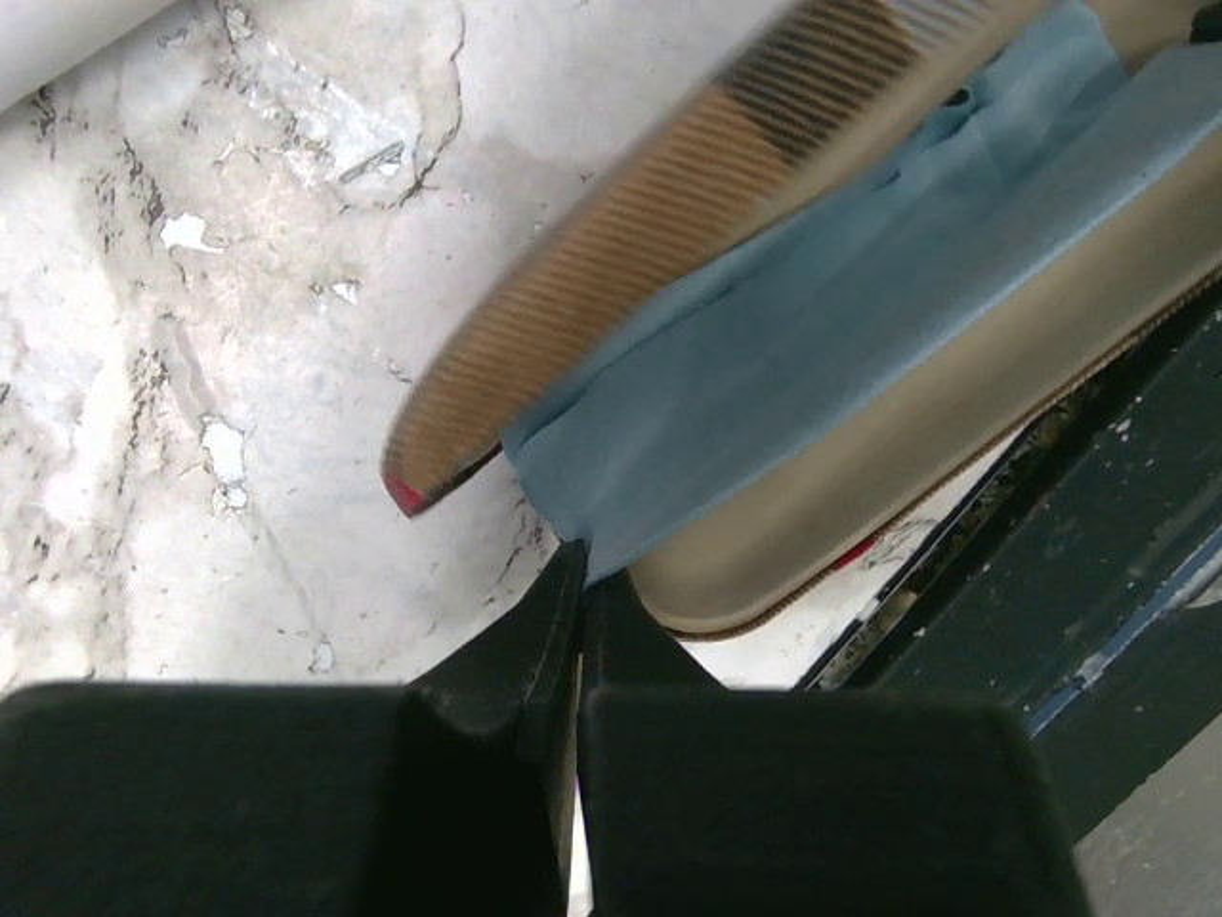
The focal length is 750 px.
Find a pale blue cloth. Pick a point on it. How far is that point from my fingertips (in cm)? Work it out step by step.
Where the fingertips would meet: pixel (583, 562), depth ≈ 14.9 cm
Pale blue cloth: pixel (757, 352), depth ≈ 13.9 cm
Forward = object depth - fingertip depth = 13.9 - 14.9 = -1.0 cm
Right of the fingertips ≈ 3.3 cm
Down from the fingertips ≈ -4.0 cm
Straight-line distance = sqrt(forward^2 + right^2 + down^2) = sqrt((-1.0)^2 + 3.3^2 + (-4.0)^2) = 5.3 cm
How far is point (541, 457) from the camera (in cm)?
14.8
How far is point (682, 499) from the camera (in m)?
0.128
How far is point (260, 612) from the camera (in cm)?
16.4
